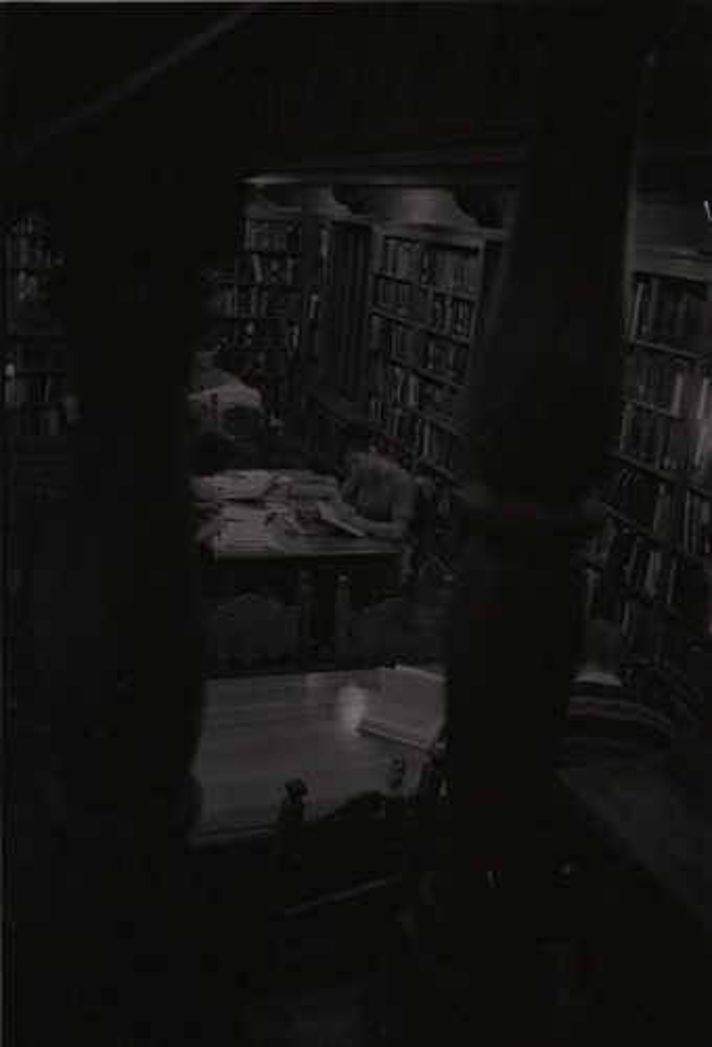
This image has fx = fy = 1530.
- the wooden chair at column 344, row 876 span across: 0.5 metres.
